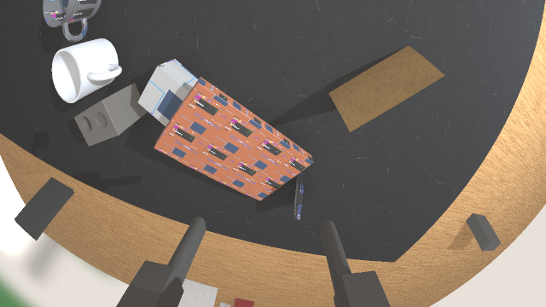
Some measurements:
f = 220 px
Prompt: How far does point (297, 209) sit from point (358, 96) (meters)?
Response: 0.192 m

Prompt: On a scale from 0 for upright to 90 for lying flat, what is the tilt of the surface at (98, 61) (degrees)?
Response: 0 degrees

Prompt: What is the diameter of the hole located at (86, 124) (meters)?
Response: 0.027 m

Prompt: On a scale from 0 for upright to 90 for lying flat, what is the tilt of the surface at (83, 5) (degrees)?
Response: 2 degrees

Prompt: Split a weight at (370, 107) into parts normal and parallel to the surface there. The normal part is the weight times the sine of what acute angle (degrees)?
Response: 21 degrees

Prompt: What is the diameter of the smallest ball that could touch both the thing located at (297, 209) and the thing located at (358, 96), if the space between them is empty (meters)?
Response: 0.119 m

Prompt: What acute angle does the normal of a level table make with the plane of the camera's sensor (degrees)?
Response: 57 degrees

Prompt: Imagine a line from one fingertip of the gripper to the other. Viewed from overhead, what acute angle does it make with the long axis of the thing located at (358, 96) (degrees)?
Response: 37 degrees

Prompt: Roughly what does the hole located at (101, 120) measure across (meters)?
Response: 0.025 m

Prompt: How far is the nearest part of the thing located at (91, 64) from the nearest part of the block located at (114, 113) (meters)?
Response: 0.019 m

